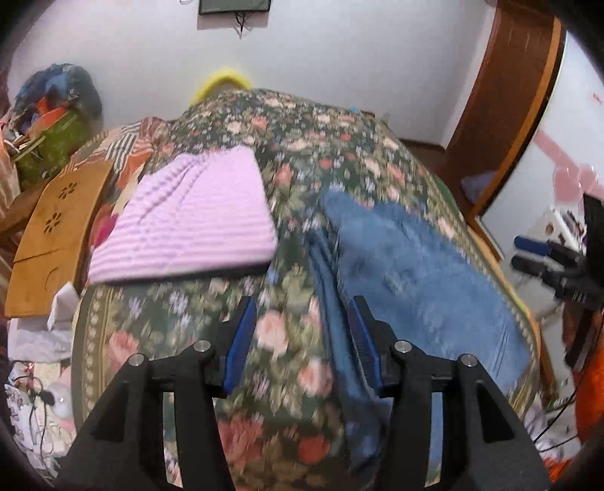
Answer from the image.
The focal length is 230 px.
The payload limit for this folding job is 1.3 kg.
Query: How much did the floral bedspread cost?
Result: Can't tell from the photo.
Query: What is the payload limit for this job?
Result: 1.3 kg
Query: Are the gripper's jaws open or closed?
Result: The gripper's jaws are open.
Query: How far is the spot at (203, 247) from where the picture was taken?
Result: about 28.0 cm
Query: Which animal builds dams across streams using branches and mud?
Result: The beaver
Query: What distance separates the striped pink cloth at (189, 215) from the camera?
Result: about 31.0 cm
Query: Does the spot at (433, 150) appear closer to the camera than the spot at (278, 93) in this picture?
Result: no
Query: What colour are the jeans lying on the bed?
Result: The jeans are blue.
